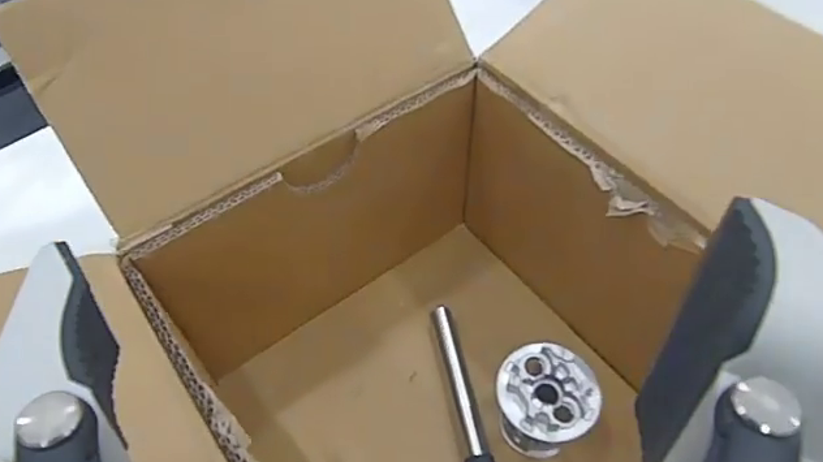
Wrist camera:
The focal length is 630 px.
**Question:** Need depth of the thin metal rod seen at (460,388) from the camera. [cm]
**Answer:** 39.7

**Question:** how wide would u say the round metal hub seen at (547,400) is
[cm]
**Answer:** 6.0

